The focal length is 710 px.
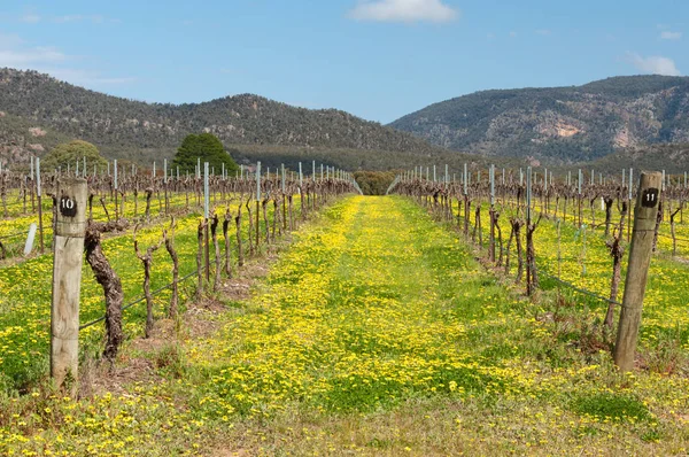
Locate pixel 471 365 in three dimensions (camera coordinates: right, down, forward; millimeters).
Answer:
(2259, 2443, 12578)

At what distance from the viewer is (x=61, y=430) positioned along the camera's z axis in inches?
342

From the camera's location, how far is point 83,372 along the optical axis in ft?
32.8

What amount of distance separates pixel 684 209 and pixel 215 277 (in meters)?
59.5

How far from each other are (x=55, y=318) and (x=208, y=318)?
19.0 feet

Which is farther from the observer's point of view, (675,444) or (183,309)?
(183,309)

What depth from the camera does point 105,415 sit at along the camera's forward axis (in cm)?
916

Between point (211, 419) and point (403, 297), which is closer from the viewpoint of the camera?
point (211, 419)

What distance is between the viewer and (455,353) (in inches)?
538

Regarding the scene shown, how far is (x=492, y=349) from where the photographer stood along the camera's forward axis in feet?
45.7

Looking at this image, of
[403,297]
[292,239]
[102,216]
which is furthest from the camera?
[102,216]

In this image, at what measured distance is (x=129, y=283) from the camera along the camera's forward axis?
1888 centimetres

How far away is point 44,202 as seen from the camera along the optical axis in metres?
51.3

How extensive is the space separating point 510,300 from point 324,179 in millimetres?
52775

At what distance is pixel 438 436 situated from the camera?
29.9 ft

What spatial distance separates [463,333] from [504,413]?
518cm

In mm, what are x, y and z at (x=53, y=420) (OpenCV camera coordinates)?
(-3654, 2414, 8867)

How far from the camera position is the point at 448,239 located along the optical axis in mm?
32531

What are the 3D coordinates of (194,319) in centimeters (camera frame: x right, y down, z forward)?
(-322, 196, 1519)

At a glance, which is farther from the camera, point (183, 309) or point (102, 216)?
point (102, 216)

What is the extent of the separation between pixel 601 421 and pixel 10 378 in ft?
27.7

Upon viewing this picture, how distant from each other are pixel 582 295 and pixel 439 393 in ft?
30.9

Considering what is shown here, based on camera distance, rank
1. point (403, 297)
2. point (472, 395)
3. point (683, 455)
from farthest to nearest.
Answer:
point (403, 297) > point (472, 395) > point (683, 455)
